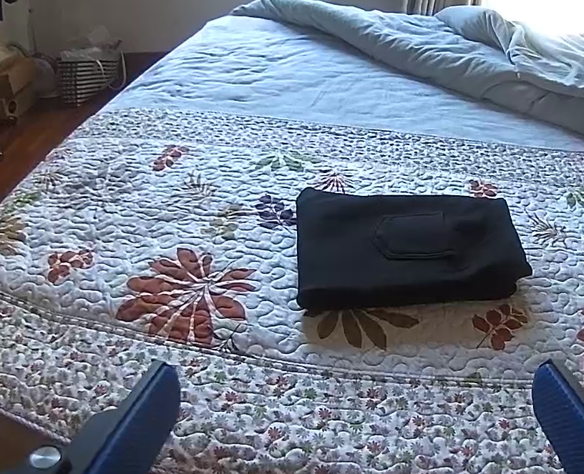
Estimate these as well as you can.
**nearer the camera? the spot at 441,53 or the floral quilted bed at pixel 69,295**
the floral quilted bed at pixel 69,295

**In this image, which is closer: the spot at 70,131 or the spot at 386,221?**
the spot at 386,221

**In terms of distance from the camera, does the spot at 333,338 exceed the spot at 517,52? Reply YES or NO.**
NO

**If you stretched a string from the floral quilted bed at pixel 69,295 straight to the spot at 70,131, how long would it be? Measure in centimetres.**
176.9 cm

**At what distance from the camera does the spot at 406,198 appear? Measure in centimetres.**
64.1 cm

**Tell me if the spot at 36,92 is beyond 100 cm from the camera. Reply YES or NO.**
YES

